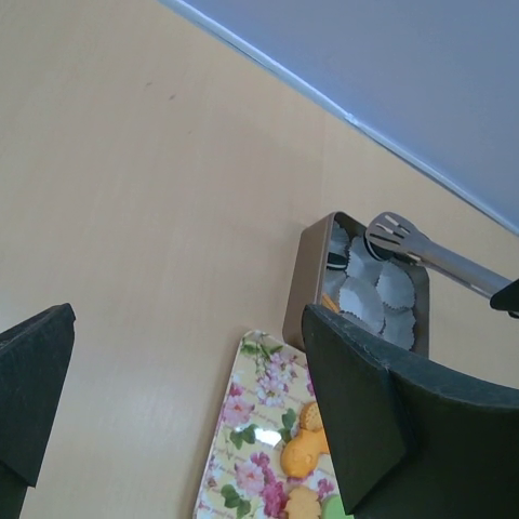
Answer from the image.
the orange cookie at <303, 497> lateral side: Right.
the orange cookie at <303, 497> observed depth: 16.3 in.
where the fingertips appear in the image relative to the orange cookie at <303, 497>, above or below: Above.
